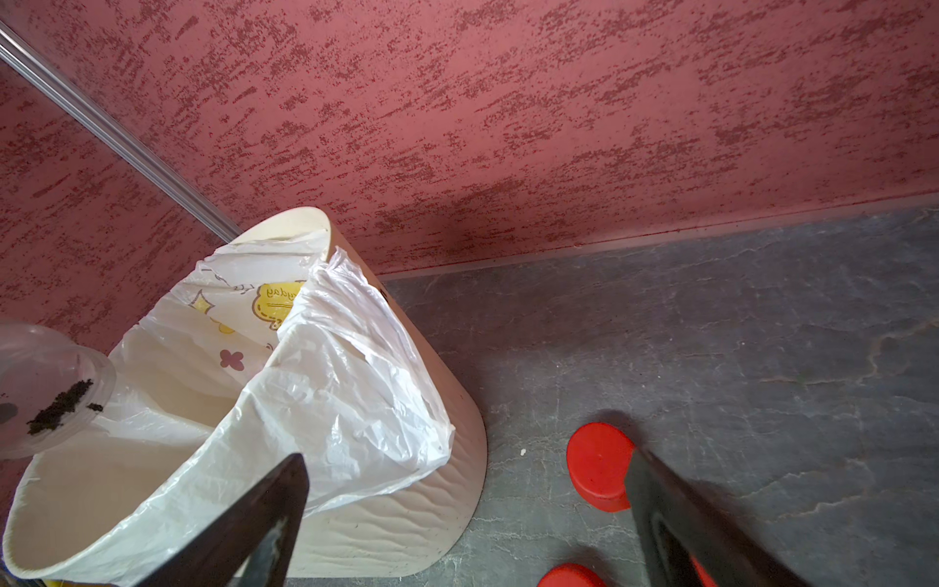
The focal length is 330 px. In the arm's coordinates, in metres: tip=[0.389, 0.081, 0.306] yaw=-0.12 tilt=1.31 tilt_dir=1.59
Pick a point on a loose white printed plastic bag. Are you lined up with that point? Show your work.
Loose white printed plastic bag: at (356, 380)
Going straight down, the gripper lands: below the image
Gap right in the image: about -0.084 m
Gap up in the image: about 0.066 m
Image right, in the arm's axes = (cos(yaw), sin(yaw)) = (cos(-0.12), sin(-0.12)) = (0.993, -0.120)
Image up, in the arm's axes = (-sin(yaw), cos(yaw)) = (0.120, 0.993)
Move = gap right * image right + gap up * image up = -0.084 * (0.993, -0.120) + 0.066 * (0.120, 0.993) = (-0.075, 0.076) m
Goal = tip + move = (0.389, 0.081) + (-0.075, 0.076) = (0.314, 0.157) m
Distance to move = sqrt((-0.075)^2 + 0.076^2) = 0.107 m
Lined up (within 0.02 m)? 0.107 >= 0.02, so no
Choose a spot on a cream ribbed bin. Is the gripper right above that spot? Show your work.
Cream ribbed bin: at (406, 523)
Going straight down, the gripper lands: below the image
Gap right in the image: about -0.148 m
Gap up in the image: about 0.039 m
Image right, in the arm's axes = (cos(yaw), sin(yaw)) = (cos(-0.12), sin(-0.12)) = (0.993, -0.120)
Image up, in the arm's axes = (-sin(yaw), cos(yaw)) = (0.120, 0.993)
Move = gap right * image right + gap up * image up = -0.148 * (0.993, -0.120) + 0.039 * (0.120, 0.993) = (-0.142, 0.056) m
Goal = tip + move = (0.389, 0.081) + (-0.142, 0.056) = (0.247, 0.137) m
Distance to move = sqrt((-0.142)^2 + 0.056^2) = 0.153 m
Lined up (within 0.02 m)? 0.153 >= 0.02, so no
